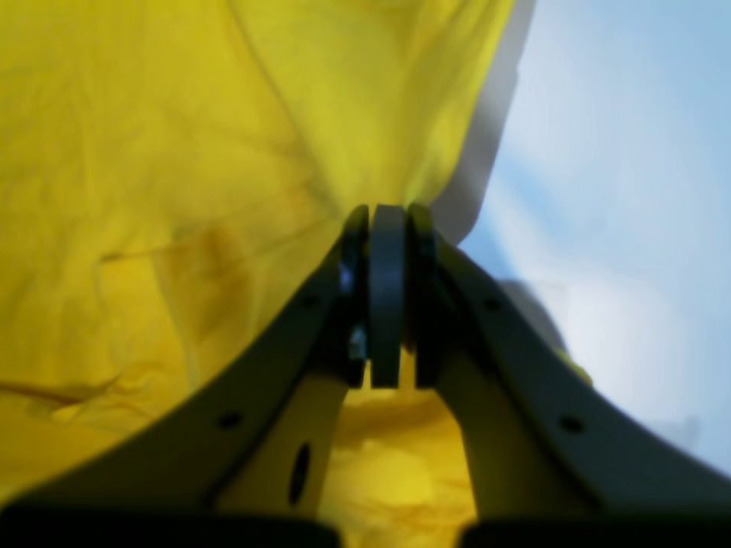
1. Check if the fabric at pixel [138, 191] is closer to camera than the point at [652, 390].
Nope.
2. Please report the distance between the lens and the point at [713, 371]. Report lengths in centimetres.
Maybe 16.4 cm.
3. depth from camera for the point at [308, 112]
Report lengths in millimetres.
Looks like 174 mm.
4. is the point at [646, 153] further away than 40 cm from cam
Nope.
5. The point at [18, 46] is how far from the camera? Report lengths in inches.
Maybe 8.5 in.
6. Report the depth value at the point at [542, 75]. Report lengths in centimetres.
The camera is 16.5 cm from the point at [542, 75].
